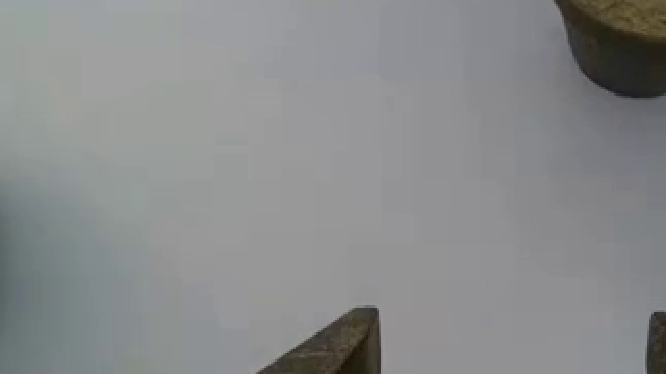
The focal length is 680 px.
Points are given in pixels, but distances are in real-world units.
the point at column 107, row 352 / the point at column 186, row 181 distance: 105 mm
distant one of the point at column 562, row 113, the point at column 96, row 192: the point at column 96, row 192
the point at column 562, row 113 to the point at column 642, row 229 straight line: 80 mm
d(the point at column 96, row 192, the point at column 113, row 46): 97 mm
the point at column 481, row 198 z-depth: 370 mm
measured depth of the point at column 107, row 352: 398 mm
